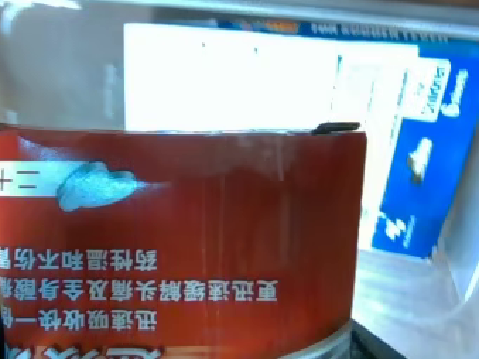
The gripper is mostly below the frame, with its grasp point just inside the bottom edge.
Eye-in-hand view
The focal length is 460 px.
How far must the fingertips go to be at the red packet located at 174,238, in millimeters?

34 millimeters

